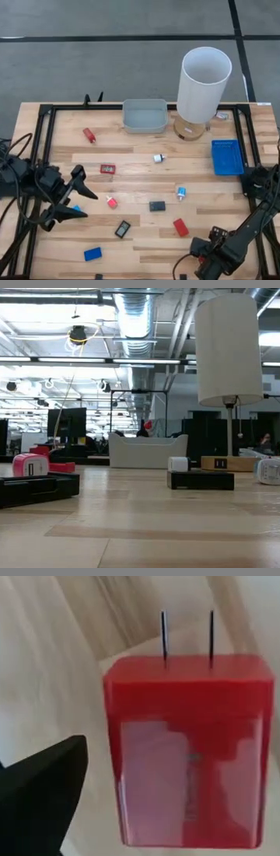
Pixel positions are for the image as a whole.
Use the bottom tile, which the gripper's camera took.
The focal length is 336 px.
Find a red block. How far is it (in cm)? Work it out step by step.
Location: (189, 751)
Edges: (109, 739), (267, 745)
Apparent size = √((267 - 109)² + (745 - 739)²) = 158 px
Physical size ≈ 4.1 cm
Depth = focal length · physical size / apparent size = 336 · 4.1 / 158 = 8.7 cm
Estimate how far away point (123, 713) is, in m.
0.083
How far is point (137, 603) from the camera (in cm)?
10.0
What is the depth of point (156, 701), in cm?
8.2
